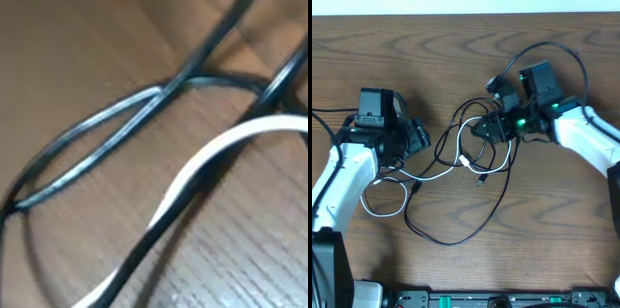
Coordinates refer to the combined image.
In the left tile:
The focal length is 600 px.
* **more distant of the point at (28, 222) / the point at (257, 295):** The point at (28, 222).
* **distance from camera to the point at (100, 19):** 22.3cm.
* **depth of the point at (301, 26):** 17.7cm.
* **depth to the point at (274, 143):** 17.5cm.
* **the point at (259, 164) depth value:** 17.6cm.
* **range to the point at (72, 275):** 20.8cm.
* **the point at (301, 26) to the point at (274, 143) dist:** 3.6cm.
